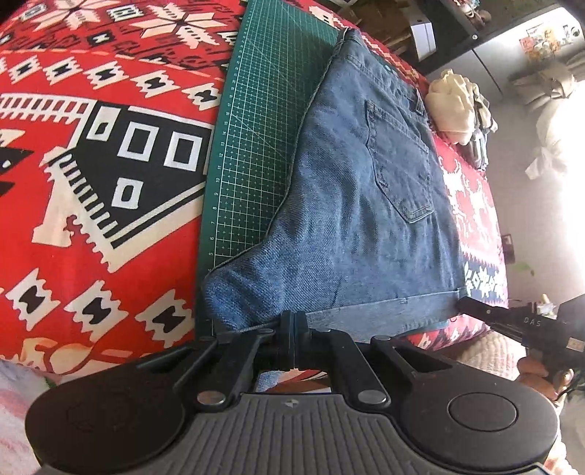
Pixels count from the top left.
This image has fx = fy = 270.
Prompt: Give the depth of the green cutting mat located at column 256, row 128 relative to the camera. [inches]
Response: ~7.9 inches

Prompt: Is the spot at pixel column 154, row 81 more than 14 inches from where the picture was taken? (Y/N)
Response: N

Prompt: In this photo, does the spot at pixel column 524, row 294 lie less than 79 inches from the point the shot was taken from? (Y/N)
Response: Y

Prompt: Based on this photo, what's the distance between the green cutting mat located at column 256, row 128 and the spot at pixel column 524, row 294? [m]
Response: ~1.642 metres

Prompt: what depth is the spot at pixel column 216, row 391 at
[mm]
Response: ~62 millimetres

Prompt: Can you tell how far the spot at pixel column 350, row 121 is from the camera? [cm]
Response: ~23.6 centimetres

